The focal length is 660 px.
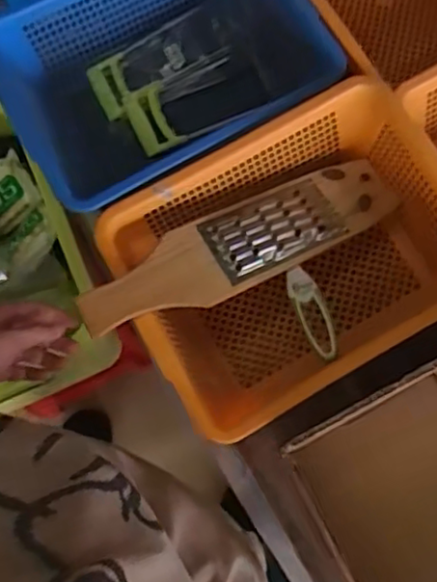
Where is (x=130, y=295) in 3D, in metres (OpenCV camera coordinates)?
(-0.089, 0.005, 0.684)

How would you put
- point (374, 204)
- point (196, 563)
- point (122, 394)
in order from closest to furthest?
point (196, 563) < point (374, 204) < point (122, 394)

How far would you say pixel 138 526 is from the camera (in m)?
0.42

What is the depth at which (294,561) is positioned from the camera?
3.362 feet

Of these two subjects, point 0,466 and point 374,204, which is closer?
point 0,466

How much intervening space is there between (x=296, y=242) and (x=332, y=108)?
16.2cm

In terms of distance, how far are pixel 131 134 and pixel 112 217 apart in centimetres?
22.5

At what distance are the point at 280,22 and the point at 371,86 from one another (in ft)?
0.66

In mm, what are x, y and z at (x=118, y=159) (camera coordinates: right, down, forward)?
(-134, -178, 904)

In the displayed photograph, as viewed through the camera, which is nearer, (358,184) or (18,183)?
(358,184)

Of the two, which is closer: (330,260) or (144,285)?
(144,285)

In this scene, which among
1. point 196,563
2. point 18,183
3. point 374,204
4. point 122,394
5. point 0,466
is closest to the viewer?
point 0,466

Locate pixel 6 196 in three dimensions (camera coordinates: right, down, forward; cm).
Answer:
(-36.3, -16.3, 116.9)

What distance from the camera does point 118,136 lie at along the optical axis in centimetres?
90.9

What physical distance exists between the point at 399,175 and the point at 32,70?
0.49 meters

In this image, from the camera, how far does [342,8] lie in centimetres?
96.1

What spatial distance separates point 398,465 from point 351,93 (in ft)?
1.42

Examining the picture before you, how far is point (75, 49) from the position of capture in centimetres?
89.9

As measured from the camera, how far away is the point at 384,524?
74.8 centimetres

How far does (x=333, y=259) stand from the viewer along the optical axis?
31.93 inches

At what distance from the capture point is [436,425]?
73.9cm

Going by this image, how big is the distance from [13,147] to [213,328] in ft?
1.98

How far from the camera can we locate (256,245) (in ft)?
2.36
